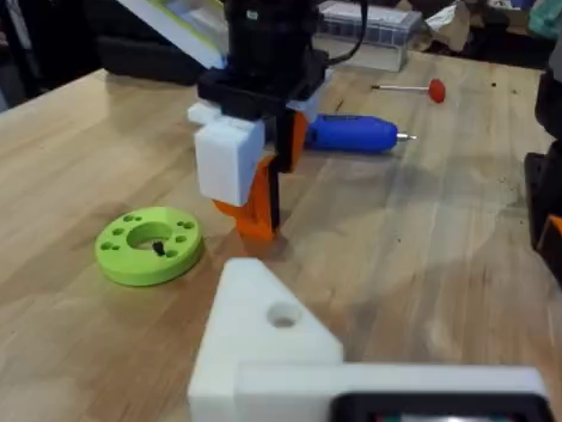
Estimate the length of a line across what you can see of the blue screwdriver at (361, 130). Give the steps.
Actual span ≈ 4.4 cm
Edges: (360, 152), (363, 116)
Apparent span = √((363 − 360)² + (152 − 116)²) = 36 px
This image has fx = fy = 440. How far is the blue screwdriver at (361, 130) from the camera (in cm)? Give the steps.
Depth = focal length × actual span / apparent span = 440 × 4.4 / 36 = 53.8 cm
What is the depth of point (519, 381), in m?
0.104
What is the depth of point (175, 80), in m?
0.702
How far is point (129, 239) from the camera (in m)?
0.387
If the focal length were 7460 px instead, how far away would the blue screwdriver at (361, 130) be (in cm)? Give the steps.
Depth = focal length × actual span / apparent span = 7460 × 4.4 / 36 = 911.8 cm
